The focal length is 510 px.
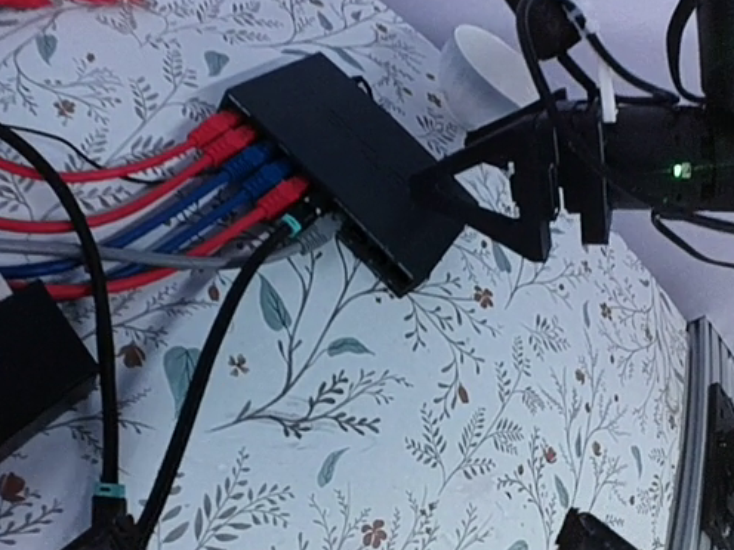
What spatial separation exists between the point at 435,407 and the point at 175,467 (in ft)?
0.513

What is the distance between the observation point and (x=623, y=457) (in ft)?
1.119

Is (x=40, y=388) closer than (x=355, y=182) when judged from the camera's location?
Yes

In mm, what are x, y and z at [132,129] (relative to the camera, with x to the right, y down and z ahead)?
(-133, -84, 258)

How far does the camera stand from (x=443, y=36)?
0.567m

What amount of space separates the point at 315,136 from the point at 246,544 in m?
0.220

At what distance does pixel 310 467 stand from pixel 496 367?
0.148 meters

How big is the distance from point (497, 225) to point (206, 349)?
0.472ft

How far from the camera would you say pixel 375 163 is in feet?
1.002

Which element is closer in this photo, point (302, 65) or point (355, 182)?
point (355, 182)

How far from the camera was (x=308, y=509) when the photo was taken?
0.677 feet

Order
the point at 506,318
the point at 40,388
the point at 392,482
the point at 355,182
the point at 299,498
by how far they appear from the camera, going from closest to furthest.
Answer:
the point at 40,388 < the point at 299,498 < the point at 392,482 < the point at 355,182 < the point at 506,318

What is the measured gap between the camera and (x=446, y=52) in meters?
0.403

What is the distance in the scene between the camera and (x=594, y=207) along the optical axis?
22.1 cm

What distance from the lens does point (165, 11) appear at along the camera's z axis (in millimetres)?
323

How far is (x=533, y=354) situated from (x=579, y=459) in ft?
0.268

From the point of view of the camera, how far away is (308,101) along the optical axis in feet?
0.984

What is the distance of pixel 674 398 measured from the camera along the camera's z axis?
427 millimetres

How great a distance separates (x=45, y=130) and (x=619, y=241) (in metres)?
0.542

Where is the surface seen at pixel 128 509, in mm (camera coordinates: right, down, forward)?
(-93, 92, 168)

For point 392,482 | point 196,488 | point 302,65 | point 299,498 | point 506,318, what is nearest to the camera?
point 196,488

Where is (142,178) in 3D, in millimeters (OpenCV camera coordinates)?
(-118, -52, 247)

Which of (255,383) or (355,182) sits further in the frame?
(355,182)
